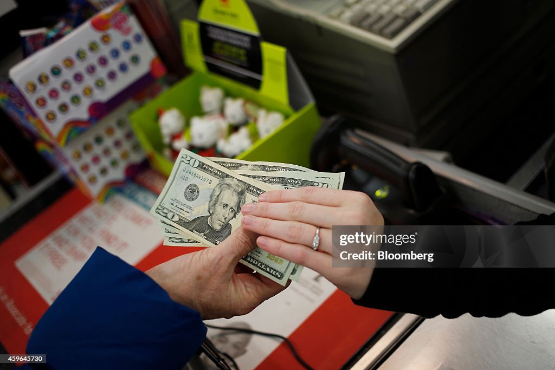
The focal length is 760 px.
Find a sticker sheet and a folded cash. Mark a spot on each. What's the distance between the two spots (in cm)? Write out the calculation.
Sticker sheet: at (88, 72), depth ≈ 97.3 cm
Folded cash: at (222, 201), depth ≈ 73.9 cm
Offset in the image plane ≈ 24.6 cm
Depth offset = 97.3 − 73.9 = 23.4 cm
Distance = √(offset in the image plane² + depth offset²) = √(24.6² + 23.4²) = 34.0 cm
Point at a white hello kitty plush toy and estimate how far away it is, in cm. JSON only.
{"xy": [172, 131], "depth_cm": 103.6}
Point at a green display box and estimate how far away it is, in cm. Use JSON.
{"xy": [190, 106], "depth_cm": 109.2}
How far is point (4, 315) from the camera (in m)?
0.917
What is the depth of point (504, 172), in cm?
107.4
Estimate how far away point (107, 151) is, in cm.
102.9
